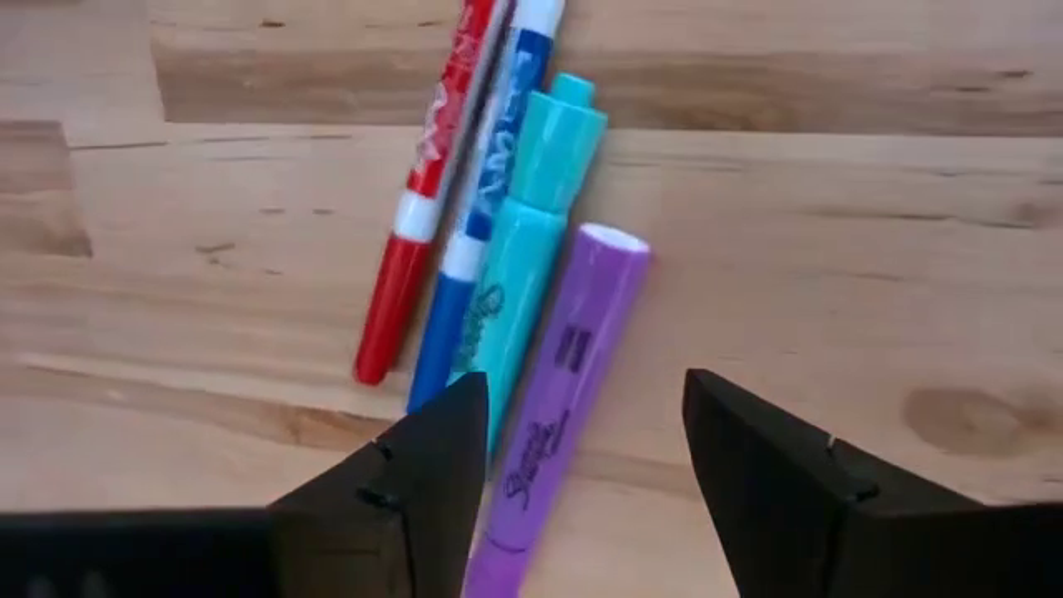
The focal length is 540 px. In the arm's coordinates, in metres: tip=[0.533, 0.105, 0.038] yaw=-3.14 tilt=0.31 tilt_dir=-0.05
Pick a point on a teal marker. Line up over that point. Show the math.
Teal marker: pixel (530, 249)
Spot straight below the gripper: (613, 346)
Error right in the image ≈ -0.020 m
Error up in the image ≈ 0.023 m
Image right, in the arm's axes = (cos(yaw), sin(yaw)) = (cos(-3.14), sin(-3.14)) = (-1.000, -0.002)
Image up, in the arm's axes = (-sin(yaw), cos(yaw)) = (0.002, -1.000)
Move = error right × image right + error up × image up = -0.020 × (-1.000, -0.002) + 0.023 × (0.002, -1.000) = (0.020, -0.023) m
Goal = tip + move = (0.533, 0.105) + (0.020, -0.023) = (0.553, 0.082) m
Distance to move = √(0.020² + (-0.023)²) = 0.030 m
Lined up to begin with (within 0.02 m)? 0.030 ≥ 0.02, so no
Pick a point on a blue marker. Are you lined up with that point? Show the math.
Blue marker: pixel (482, 216)
Spot straight below the gripper: (613, 346)
Error right in the image ≈ -0.034 m
Error up in the image ≈ 0.030 m
Image right, in the arm's axes = (cos(yaw), sin(yaw)) = (cos(-3.14), sin(-3.14)) = (-1.000, -0.002)
Image up, in the arm's axes = (-sin(yaw), cos(yaw)) = (0.002, -1.000)
Move = error right × image right + error up × image up = -0.034 × (-1.000, -0.002) + 0.030 × (0.002, -1.000) = (0.034, -0.030) m
Goal = tip + move = (0.533, 0.105) + (0.034, -0.030) = (0.567, 0.075) m
Distance to move = √(0.034² + (-0.030)²) = 0.045 m
Lined up (within 0.02 m)? 0.045 ≥ 0.02, so no
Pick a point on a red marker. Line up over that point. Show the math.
Red marker: pixel (429, 190)
Spot straight below the gripper: (613, 346)
Error right in the image ≈ -0.048 m
Error up in the image ≈ 0.035 m
Image right, in the arm's axes = (cos(yaw), sin(yaw)) = (cos(-3.14), sin(-3.14)) = (-1.000, -0.002)
Image up, in the arm's axes = (-sin(yaw), cos(yaw)) = (0.002, -1.000)
Move = error right × image right + error up × image up = -0.048 × (-1.000, -0.002) + 0.035 × (0.002, -1.000) = (0.048, -0.035) m
Goal = tip + move = (0.533, 0.105) + (0.048, -0.035) = (0.581, 0.070) m
Distance to move = √(0.048² + (-0.035)²) = 0.059 m
Lined up to begin with (within 0.02 m)? 0.059 ≥ 0.02, so no
